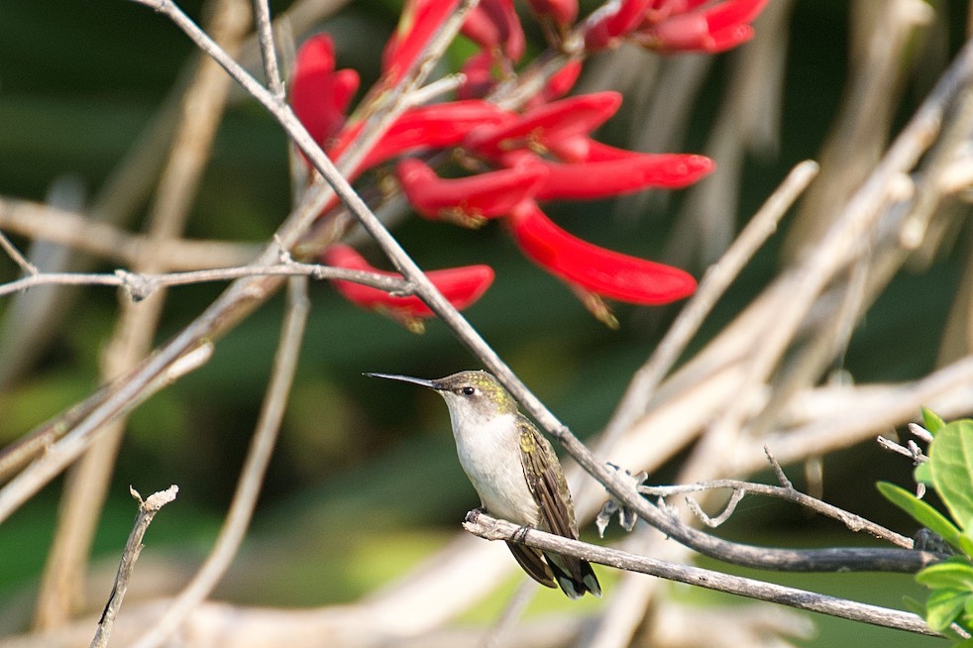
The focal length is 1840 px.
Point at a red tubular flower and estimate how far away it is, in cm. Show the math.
Location: (594, 263)
Endpoints: (506, 220), (685, 296)
Size in pixels = sqrt((685 - 506)^2 + (296 - 220)^2) = 194 px
Actual size ≈ 4.5 cm
Distance from the camera = focal length * actual size / size in pixels = 1840 * 4.5 / 194 = 42.7 cm
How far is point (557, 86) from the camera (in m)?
0.434
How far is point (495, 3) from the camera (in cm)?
43.6
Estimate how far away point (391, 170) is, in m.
0.430
